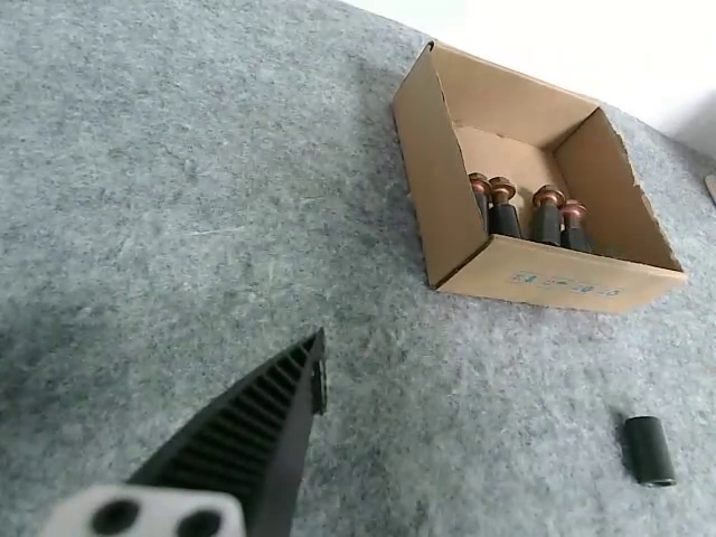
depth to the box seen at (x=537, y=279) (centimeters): 27.6
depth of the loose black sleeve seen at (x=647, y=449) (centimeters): 27.0
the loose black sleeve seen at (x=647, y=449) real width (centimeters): 2.0
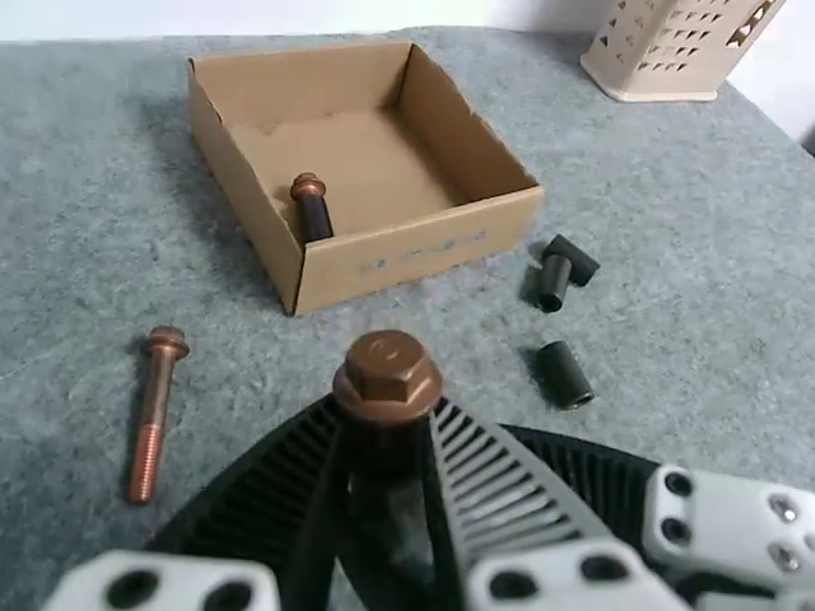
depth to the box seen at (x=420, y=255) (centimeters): 30.7
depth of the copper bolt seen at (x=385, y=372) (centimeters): 11.4
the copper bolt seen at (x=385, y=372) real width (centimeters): 2.0
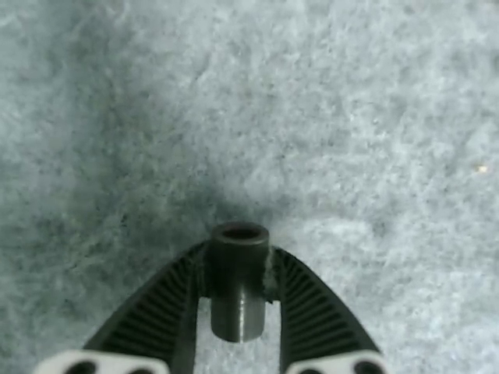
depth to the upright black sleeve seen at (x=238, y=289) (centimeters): 10.3
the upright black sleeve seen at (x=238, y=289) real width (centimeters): 2.3
